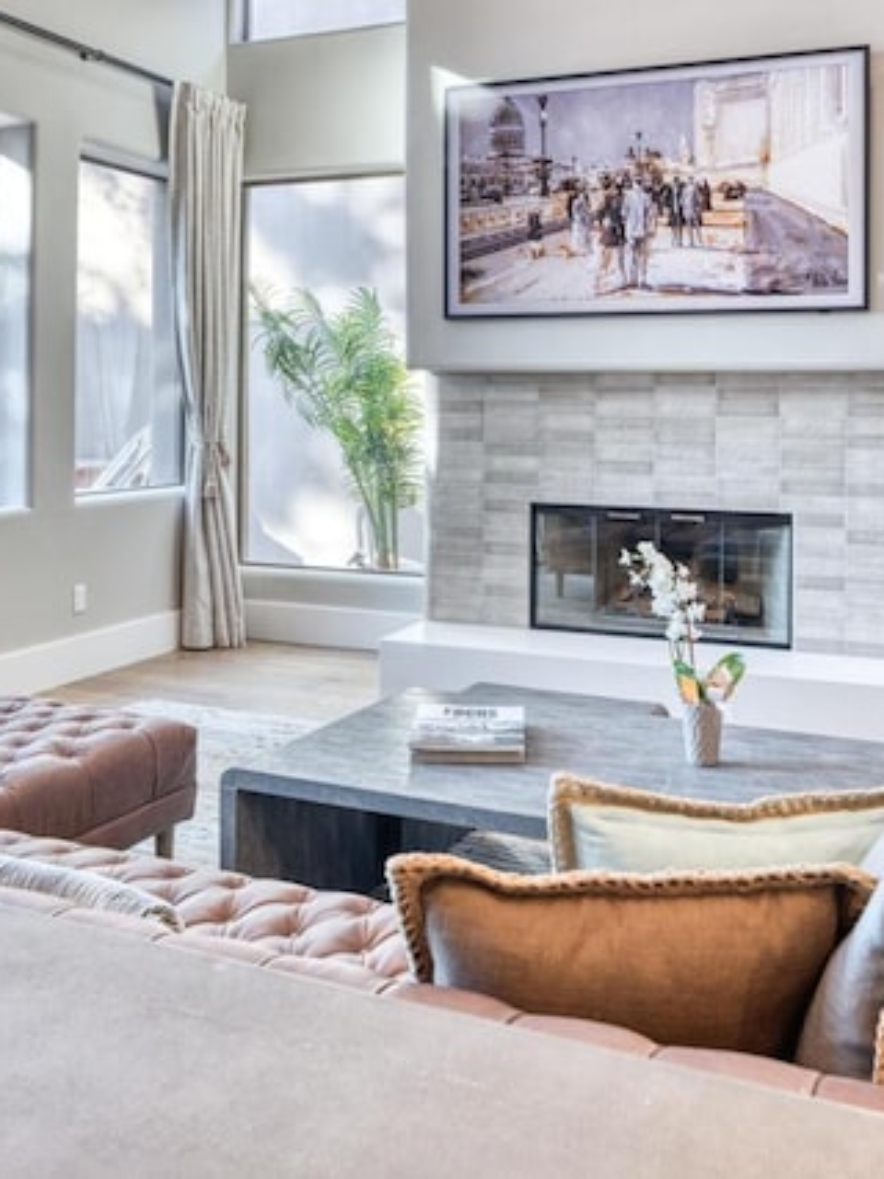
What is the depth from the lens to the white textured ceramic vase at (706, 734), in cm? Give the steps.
Opposite edges: (704, 701), (704, 767)
Physical size across the view ≈ 15.5 cm
Size in the image = 767 − 701 = 66 px
Focal length ≈ 1270 px
Depth = focal length × physical size / size in the image = 1270 × 15.5 / 66 = 298.3 cm
